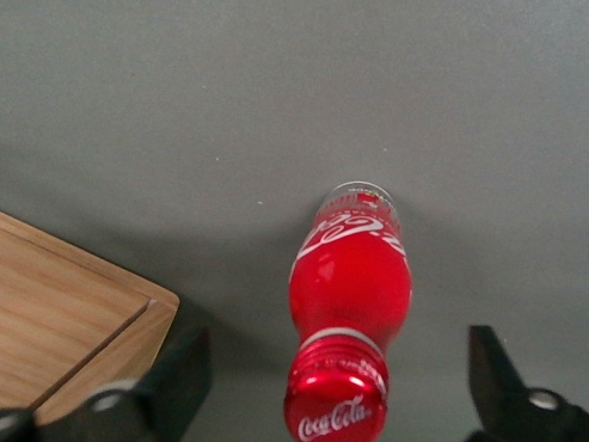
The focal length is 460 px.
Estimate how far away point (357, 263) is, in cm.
17.6
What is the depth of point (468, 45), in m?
0.280
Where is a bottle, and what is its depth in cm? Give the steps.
Location: (350, 274)
Edge pixels: (291, 317), (402, 321)
Size in pixels = sqrt((402 - 291)^2 + (321 - 317)^2) = 111 px
Physical size ≈ 4.2 cm
Distance = focal length * physical size / size in pixels = 460 * 4.2 / 111 = 17.4 cm
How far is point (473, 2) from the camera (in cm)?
27.5
